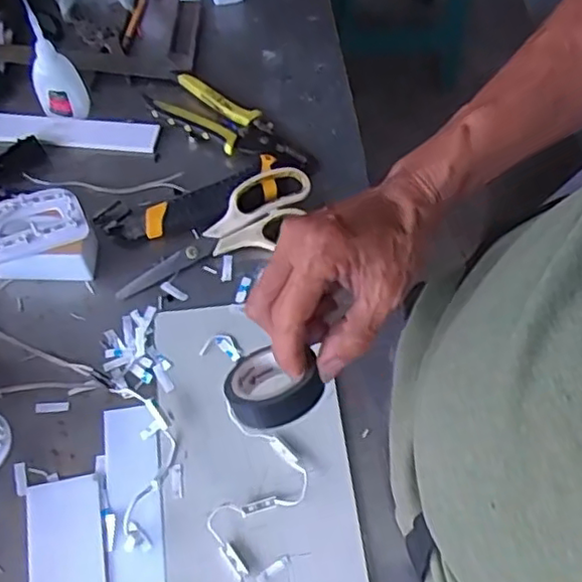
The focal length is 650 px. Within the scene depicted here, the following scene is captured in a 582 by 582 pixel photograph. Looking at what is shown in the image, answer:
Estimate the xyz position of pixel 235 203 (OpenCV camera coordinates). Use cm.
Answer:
(-4.8, -7.5, 56.5)

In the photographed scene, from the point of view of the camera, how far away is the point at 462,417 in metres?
0.303

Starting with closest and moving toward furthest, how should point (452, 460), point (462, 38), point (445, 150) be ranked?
point (452, 460)
point (445, 150)
point (462, 38)

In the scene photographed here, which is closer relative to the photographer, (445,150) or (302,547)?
(445,150)

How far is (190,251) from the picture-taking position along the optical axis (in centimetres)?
56.2

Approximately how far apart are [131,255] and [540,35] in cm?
36.3

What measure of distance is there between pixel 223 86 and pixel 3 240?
258 mm

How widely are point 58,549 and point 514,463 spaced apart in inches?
13.16

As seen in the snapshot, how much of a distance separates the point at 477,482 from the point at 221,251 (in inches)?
13.17

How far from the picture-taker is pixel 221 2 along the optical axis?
71.3 centimetres

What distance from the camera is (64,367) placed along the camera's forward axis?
52.1cm

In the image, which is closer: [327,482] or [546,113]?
[546,113]

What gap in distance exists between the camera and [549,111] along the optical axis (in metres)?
0.403

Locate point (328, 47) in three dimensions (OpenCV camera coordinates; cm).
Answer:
(4.0, -25.5, 69.2)

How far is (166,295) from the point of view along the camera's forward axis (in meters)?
0.552

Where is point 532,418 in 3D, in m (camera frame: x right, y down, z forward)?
(0.102, 0.054, 0.270)

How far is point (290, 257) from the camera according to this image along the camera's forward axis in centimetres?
36.7

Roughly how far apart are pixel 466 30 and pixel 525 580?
6.319 feet

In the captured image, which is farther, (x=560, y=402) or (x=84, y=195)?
(x=84, y=195)

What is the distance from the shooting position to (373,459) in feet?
1.590

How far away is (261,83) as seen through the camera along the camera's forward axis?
2.176ft

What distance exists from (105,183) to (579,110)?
1.317ft

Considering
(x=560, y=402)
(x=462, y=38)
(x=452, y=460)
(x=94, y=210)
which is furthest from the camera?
(x=462, y=38)
